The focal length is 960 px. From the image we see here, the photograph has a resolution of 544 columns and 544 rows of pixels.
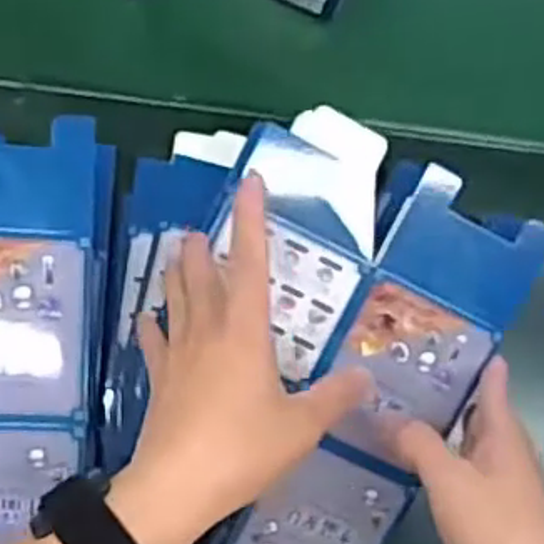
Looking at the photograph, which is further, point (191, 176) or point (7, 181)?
point (191, 176)

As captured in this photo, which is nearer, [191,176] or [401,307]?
[401,307]

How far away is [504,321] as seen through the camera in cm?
50.0

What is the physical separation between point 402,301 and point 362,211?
49 millimetres

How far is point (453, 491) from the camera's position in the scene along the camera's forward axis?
41.4 centimetres

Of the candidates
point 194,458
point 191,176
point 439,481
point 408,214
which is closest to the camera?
point 194,458

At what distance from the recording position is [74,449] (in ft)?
1.48

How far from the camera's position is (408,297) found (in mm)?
487

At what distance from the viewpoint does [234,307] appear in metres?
0.40

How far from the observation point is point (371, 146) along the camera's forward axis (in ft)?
1.58

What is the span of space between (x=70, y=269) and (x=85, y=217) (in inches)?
1.04

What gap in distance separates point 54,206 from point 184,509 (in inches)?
6.82

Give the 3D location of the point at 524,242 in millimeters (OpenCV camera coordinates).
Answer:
(125, -14, 492)

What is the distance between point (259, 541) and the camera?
49.3 centimetres

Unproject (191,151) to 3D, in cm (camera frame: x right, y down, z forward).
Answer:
(-4.5, -6.7, 54.5)

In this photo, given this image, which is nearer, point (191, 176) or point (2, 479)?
point (2, 479)

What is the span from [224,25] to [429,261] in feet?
0.69

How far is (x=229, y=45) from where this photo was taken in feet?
2.00

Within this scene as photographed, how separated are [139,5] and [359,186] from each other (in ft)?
0.64

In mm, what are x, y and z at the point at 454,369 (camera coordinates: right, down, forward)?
(94, 50, 499)

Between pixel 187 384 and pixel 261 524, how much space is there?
141 millimetres

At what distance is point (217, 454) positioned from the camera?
36.8 cm

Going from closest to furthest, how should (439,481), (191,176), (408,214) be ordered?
(439,481), (408,214), (191,176)
